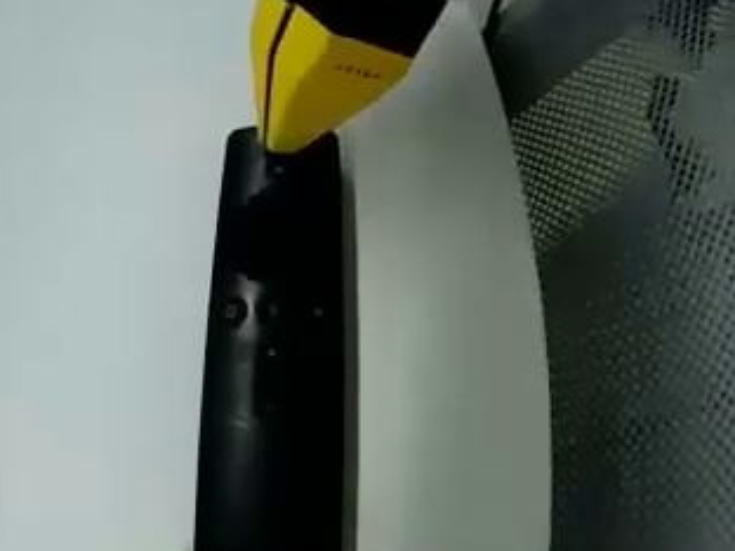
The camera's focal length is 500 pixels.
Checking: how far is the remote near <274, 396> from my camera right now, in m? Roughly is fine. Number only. 0.12
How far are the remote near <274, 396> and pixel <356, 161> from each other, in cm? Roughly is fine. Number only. 9
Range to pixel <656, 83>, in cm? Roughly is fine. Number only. 17
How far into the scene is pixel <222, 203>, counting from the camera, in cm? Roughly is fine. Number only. 14
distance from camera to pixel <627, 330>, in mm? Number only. 176
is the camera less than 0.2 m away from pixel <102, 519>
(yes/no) yes
